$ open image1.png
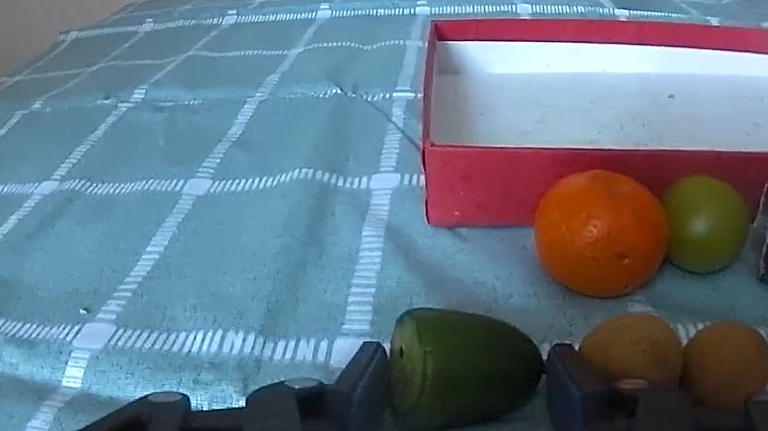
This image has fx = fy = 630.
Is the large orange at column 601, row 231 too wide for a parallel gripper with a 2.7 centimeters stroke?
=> yes
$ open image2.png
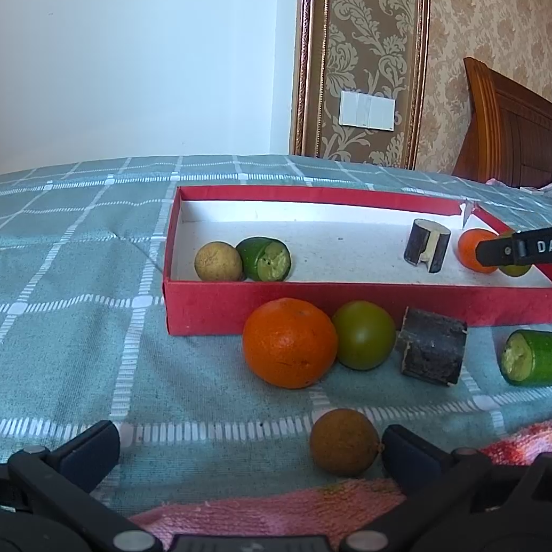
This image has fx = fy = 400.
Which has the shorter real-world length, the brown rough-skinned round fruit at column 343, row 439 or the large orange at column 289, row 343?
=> the brown rough-skinned round fruit
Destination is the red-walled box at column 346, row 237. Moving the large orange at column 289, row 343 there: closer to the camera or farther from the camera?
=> farther
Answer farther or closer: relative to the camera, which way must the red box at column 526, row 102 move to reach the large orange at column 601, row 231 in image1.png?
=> closer
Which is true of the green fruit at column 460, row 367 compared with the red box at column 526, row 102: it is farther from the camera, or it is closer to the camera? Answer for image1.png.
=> closer
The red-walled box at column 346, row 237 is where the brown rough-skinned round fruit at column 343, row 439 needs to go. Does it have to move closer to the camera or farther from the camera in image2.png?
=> farther
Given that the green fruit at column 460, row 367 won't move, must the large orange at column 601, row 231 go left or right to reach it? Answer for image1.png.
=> left
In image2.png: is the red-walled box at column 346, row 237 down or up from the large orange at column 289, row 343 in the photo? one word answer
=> up
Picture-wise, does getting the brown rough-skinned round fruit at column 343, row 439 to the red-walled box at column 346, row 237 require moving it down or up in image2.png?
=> up
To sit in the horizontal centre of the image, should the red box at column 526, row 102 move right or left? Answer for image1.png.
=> left
